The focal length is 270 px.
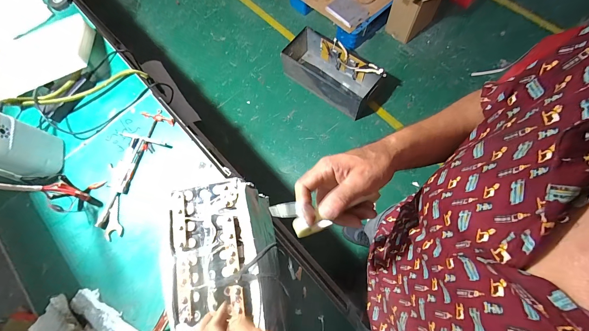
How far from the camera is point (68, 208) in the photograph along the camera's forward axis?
0.773 meters

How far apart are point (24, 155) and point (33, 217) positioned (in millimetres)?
190

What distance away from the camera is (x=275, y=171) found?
1.569 metres

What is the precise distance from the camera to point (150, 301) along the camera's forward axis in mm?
687

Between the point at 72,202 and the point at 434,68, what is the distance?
1.987m

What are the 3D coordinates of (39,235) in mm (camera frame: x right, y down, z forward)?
(-725, 198, 753)

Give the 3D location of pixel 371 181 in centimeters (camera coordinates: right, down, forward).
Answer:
(8.7, 1.9, 30.3)

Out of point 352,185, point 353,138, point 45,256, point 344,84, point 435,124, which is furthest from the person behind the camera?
point 344,84

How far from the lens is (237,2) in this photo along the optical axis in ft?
6.348

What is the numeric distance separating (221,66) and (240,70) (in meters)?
0.137

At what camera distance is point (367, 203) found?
1.110ft

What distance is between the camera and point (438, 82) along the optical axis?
167.7 centimetres

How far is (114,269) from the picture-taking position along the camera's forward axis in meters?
0.718

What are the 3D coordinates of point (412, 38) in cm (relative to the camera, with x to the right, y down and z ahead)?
(84.1, -90.4, 188.3)

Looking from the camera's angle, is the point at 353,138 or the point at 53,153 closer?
the point at 53,153

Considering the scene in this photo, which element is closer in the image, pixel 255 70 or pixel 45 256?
pixel 45 256

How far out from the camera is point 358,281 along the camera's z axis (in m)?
1.039

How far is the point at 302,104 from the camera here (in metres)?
1.684

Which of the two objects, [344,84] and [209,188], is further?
[344,84]

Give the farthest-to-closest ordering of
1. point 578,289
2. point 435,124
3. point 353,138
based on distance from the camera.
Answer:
1. point 353,138
2. point 435,124
3. point 578,289

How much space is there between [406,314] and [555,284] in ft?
0.600

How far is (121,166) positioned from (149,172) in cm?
8.6

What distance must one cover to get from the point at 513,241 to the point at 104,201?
910 millimetres
